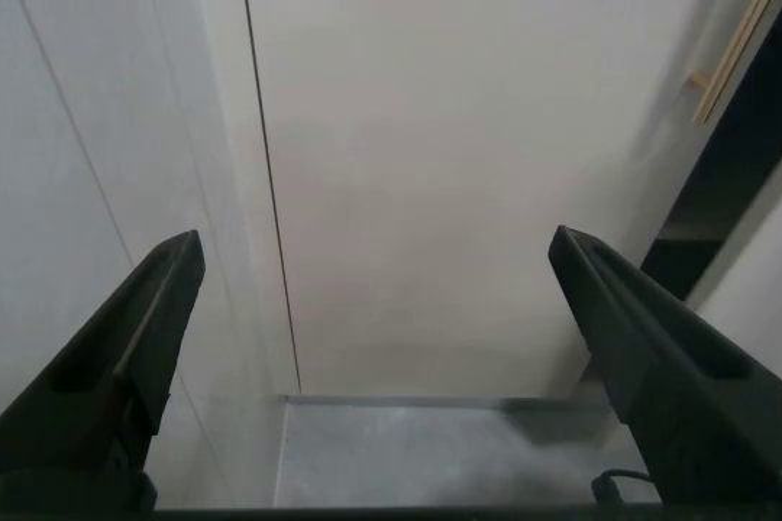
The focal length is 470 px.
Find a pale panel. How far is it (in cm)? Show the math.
Position in the image: (462, 188)
Endpoints: (277, 198), (675, 198)
Size in pixels = 675 - 277 = 398 px
Real size ~ 39.0 cm
Depth = focal length * real size / size in pixels = 470 * 39.0 / 398 = 46.1 cm
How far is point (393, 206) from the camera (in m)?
0.462
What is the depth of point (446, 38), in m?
0.352
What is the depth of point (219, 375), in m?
0.394
